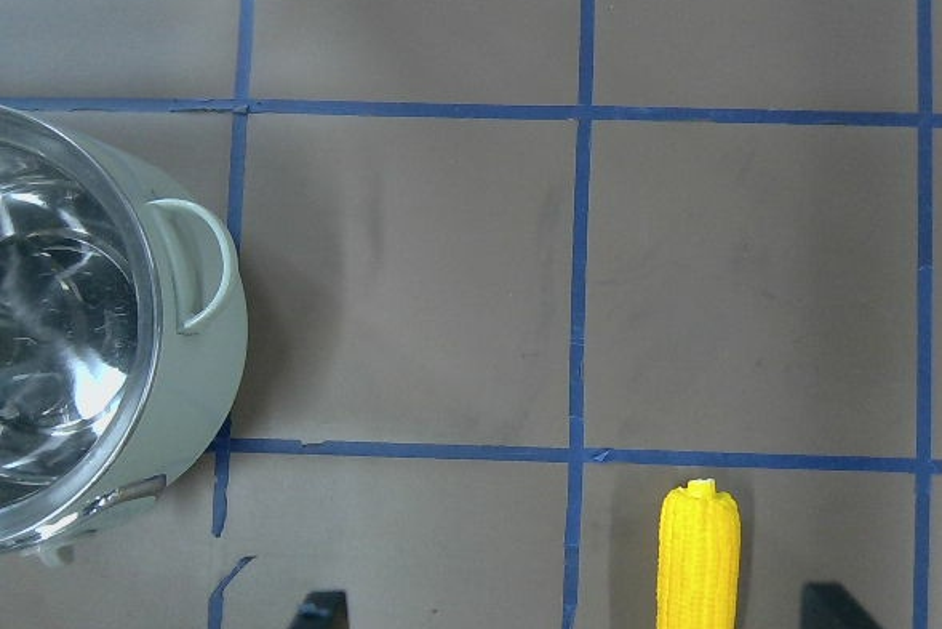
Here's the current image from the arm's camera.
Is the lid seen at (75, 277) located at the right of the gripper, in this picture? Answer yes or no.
no
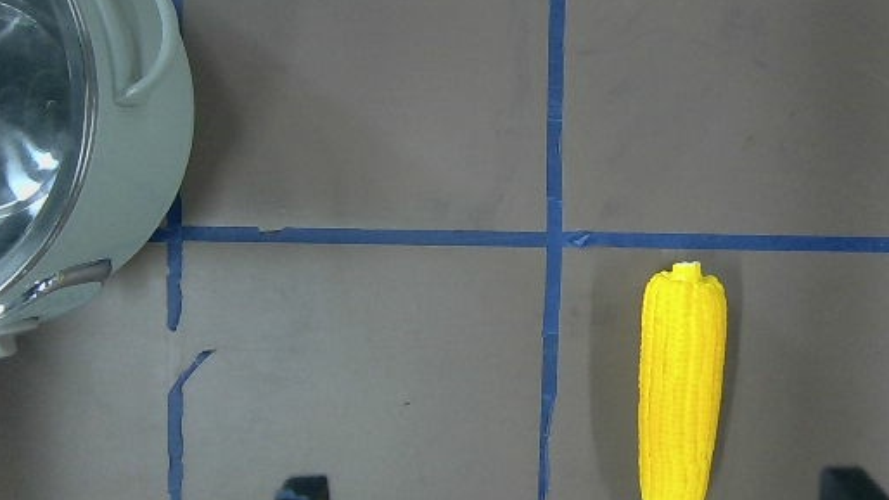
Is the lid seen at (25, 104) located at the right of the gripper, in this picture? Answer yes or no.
no
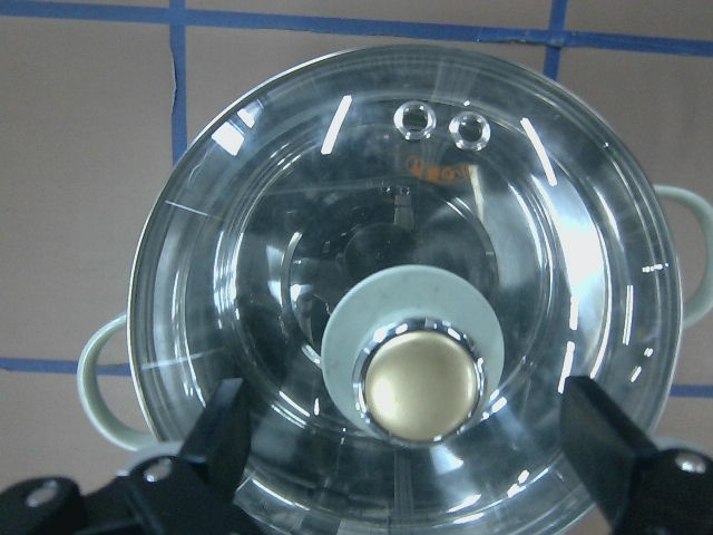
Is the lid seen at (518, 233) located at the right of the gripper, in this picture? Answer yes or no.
yes
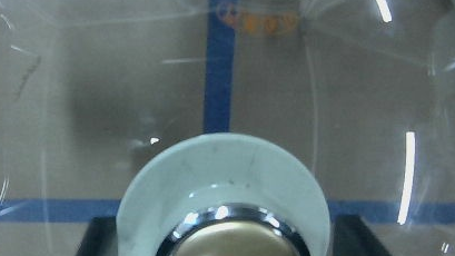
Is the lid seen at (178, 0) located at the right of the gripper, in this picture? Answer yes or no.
no
